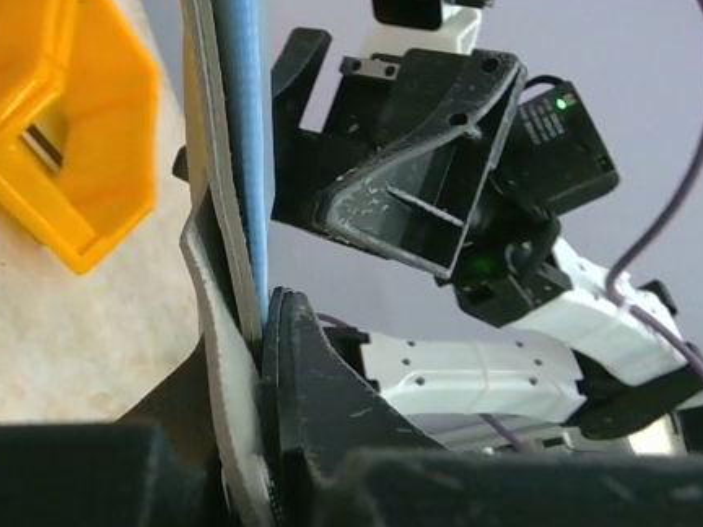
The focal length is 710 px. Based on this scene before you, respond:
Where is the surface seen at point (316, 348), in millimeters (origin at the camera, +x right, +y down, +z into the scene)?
(-6, 14, 114)

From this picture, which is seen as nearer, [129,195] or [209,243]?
[209,243]

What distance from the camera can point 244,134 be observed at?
102mm

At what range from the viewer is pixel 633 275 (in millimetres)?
879

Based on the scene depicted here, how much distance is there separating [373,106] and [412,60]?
3.3cm

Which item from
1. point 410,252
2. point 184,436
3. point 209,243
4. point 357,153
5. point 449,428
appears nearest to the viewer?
point 184,436

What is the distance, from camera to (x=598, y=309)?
1.680ft

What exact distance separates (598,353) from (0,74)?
463 mm

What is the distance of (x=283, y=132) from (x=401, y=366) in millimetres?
293

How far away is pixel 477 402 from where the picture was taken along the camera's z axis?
1.993 ft

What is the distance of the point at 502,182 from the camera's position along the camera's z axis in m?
0.400

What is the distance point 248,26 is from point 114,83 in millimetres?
459

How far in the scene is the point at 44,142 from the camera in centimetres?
47.7

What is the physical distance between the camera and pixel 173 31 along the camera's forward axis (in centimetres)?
80.8

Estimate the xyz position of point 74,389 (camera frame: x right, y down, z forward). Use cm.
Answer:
(-18.3, 8.3, 45.0)

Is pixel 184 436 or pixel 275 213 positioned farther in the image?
pixel 275 213

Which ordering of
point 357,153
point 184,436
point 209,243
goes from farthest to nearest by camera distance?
point 357,153 > point 209,243 > point 184,436

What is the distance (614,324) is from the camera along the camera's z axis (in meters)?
0.535

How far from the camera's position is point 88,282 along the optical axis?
0.501 meters

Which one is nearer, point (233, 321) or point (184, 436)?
point (184, 436)

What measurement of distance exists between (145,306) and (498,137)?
0.374m

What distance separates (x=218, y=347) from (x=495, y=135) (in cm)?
23.7

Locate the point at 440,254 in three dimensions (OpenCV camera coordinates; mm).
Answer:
(36, -4, 305)
